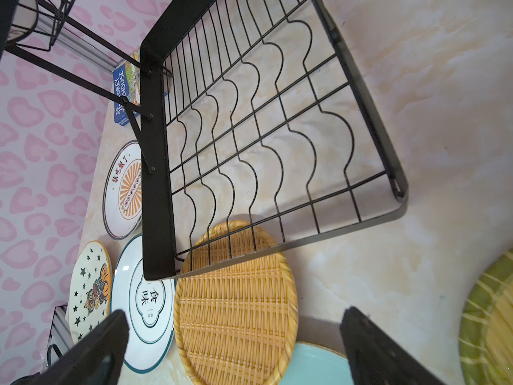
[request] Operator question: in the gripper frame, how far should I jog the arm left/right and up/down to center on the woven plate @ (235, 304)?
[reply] Go 0.2 inches to the right and 5.4 inches down.
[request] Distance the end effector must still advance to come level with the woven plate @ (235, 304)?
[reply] 4.6 inches or so.
